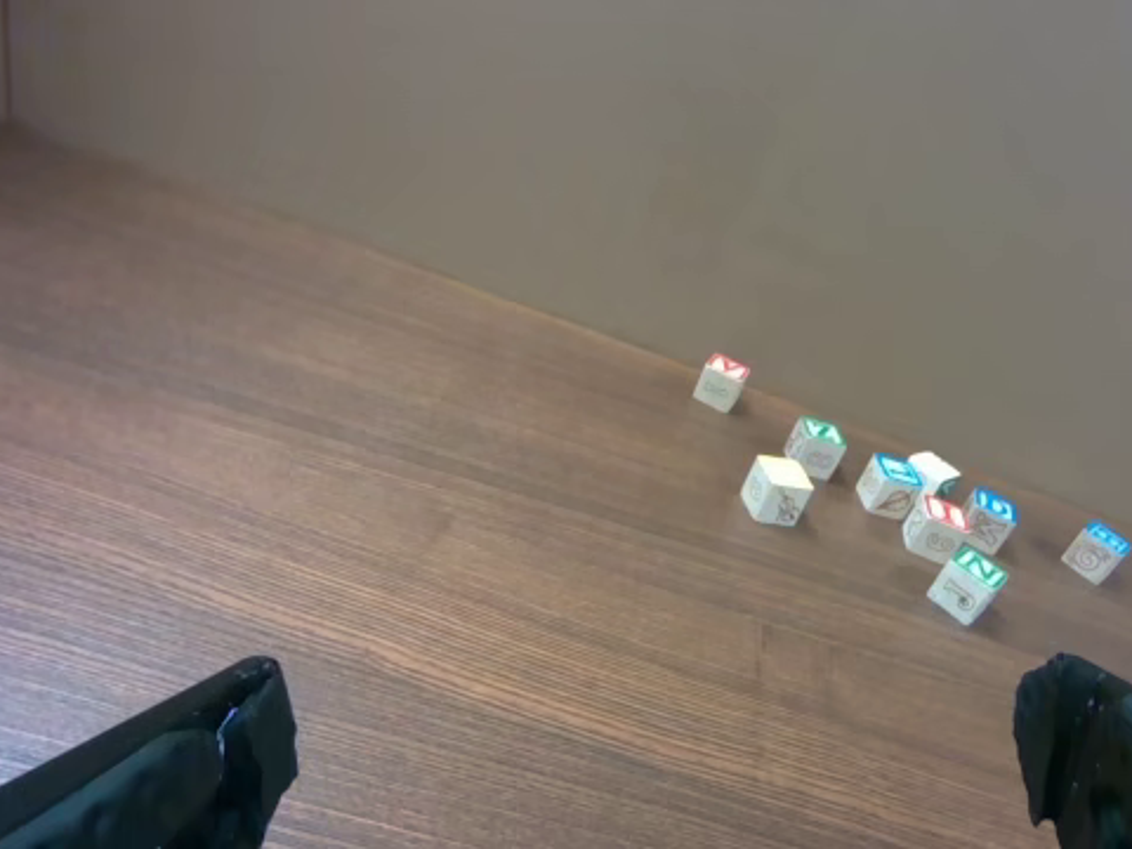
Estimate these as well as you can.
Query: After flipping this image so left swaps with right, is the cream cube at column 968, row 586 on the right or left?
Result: left
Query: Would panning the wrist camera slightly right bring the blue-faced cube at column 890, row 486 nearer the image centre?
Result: yes
